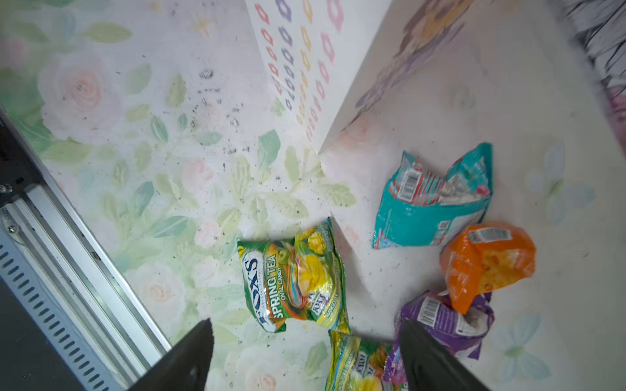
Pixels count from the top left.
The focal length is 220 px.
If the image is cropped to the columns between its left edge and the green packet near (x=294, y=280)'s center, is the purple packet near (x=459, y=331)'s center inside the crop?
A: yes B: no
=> B
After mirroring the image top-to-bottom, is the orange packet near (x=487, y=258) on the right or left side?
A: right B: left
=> A
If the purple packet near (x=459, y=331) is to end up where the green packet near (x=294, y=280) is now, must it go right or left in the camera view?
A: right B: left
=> B
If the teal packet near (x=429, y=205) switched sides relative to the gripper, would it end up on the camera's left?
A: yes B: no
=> A
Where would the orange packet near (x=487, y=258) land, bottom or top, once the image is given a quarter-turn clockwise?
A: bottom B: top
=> A
